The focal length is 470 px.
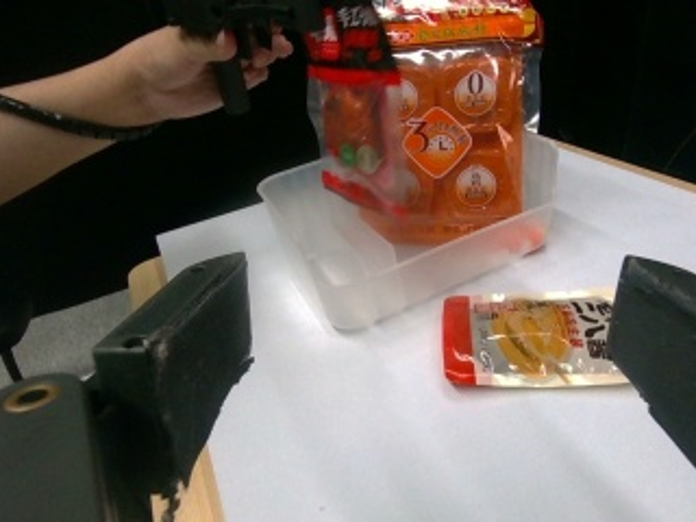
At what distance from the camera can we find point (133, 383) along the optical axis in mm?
65

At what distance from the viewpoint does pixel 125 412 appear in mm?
66

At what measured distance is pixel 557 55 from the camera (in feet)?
4.688

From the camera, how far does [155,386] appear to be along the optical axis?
2.55 inches

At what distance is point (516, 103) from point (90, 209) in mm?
1190

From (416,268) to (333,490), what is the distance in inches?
6.50

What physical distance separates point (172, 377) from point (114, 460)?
12 millimetres

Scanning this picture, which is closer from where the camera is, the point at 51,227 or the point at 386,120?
the point at 386,120

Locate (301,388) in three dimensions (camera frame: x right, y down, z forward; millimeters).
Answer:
(-32, 89, 332)

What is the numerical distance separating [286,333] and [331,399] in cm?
8.3

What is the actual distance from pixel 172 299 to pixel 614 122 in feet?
5.589

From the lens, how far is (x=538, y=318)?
0.318 m

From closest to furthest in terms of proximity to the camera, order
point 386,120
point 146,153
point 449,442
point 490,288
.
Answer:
point 449,442
point 386,120
point 490,288
point 146,153

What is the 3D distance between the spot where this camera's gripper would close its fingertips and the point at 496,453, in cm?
19.3

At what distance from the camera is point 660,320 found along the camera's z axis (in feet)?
0.255

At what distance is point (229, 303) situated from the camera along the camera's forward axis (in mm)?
87

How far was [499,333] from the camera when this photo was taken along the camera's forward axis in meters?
0.313

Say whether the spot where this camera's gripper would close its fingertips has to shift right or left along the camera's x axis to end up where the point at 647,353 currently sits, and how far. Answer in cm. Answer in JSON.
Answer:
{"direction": "right", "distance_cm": 3.7}

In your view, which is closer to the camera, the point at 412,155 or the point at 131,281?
the point at 412,155

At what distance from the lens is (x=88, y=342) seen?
150.7 cm

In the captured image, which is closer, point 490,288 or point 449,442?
point 449,442

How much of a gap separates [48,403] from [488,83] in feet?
1.333

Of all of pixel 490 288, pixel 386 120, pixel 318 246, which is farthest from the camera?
pixel 318 246

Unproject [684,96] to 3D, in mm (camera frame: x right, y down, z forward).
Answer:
(986, -483, 1311)

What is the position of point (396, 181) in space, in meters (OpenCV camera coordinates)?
(0.033, -0.052, 0.309)

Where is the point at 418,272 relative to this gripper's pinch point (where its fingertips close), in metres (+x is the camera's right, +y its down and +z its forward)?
(0.038, 0.001, 0.248)

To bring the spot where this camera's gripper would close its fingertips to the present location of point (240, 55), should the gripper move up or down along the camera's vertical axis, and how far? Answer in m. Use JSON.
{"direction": "up", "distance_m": 0.166}
